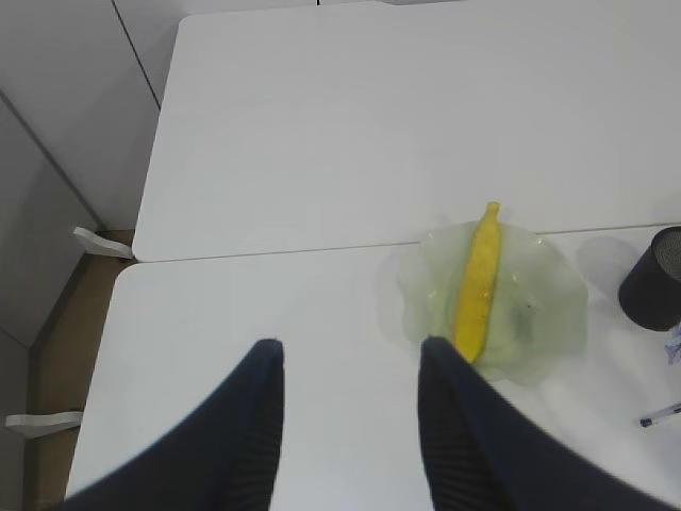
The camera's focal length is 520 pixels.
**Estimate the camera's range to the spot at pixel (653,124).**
Looking through the camera, the spot at pixel (653,124) is about 82.4 cm away.

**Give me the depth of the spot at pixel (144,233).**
The spot at pixel (144,233) has a depth from the camera of 75.9 cm.

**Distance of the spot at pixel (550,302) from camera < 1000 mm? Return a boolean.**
True

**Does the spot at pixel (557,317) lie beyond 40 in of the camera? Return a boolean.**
False

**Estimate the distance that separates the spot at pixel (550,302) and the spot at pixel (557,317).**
distance from the spot at pixel (550,302) to the spot at pixel (557,317) is roughly 1.9 cm

